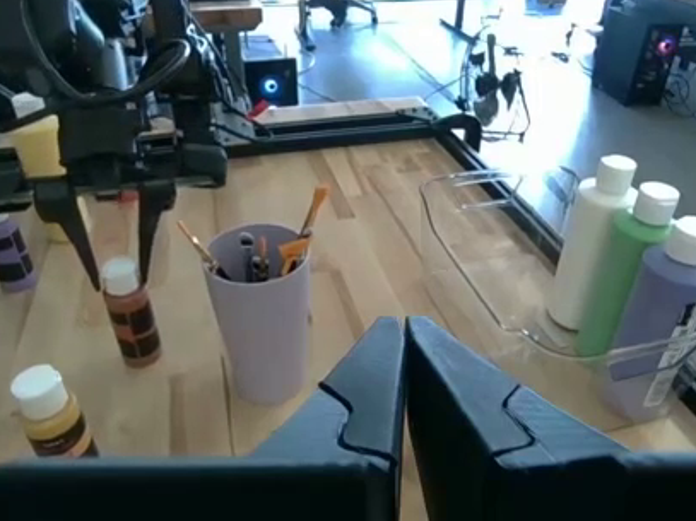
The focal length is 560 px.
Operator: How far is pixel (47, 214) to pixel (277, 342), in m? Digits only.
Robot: 0.198
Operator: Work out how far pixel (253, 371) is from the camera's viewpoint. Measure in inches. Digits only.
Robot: 16.7
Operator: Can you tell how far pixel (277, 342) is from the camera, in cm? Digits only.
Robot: 40.6
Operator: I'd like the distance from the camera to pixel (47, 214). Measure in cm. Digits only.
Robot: 41.5
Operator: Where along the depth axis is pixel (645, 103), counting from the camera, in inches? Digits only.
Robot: 124.6
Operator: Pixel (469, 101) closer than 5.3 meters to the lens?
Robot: yes
